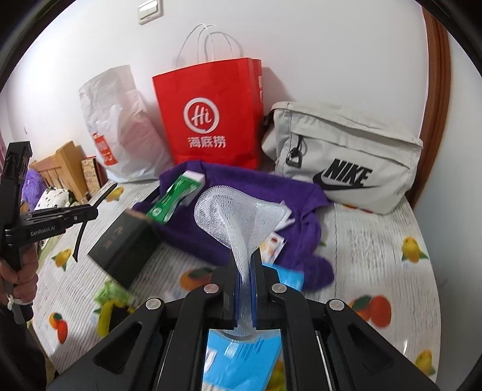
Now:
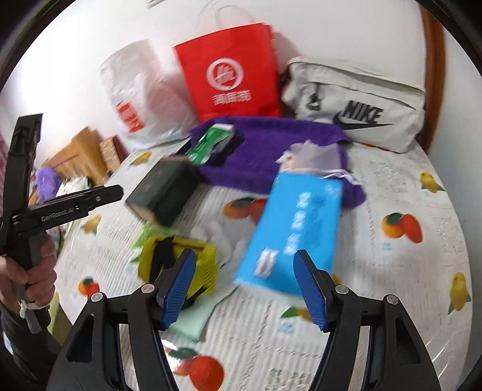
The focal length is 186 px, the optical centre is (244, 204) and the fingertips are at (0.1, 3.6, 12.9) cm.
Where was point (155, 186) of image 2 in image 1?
[116, 244]
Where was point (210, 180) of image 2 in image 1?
[171, 242]
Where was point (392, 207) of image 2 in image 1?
[363, 288]
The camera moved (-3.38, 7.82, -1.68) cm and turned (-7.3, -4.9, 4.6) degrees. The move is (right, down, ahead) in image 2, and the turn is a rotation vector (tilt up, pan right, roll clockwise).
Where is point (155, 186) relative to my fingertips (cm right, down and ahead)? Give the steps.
Same point in image 1: (116, 244)
Lens distortion: too large to triangulate
Depth ≈ 26.9 cm
Right of the camera ≈ -14.1 cm
Down from the camera ≈ -2.8 cm
From the fingertips = (right, down, depth) - fingertips = (-14.1, -2.8, 26.9) - (0.1, 3.6, 12.9) = (-14.2, -6.4, 14.0) cm
Between the fingers? no
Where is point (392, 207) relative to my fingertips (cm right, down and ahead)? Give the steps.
Same point in image 1: (363, 288)
Lens distortion: too large to triangulate
Depth ≈ 22.9 cm
Right of the camera ≈ 23.8 cm
Down from the camera ≈ 0.5 cm
From the fingertips = (right, down, depth) - fingertips = (23.8, 0.5, 22.9) - (0.1, 3.6, 12.9) = (23.7, -3.1, 10.0) cm
Between the fingers? no
